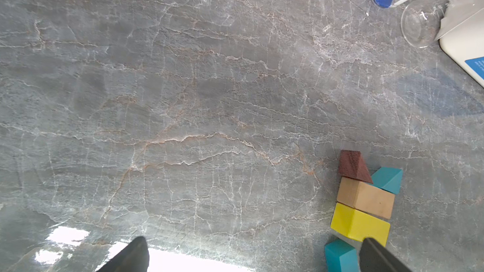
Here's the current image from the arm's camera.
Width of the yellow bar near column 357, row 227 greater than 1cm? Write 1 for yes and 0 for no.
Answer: 1
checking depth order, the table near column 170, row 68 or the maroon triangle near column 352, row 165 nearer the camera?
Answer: table
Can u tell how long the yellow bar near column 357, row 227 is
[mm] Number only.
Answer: 65
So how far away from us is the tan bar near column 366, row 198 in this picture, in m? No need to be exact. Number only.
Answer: 0.25
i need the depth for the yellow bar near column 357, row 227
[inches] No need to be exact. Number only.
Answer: 9
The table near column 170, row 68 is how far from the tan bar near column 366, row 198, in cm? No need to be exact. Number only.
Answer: 24
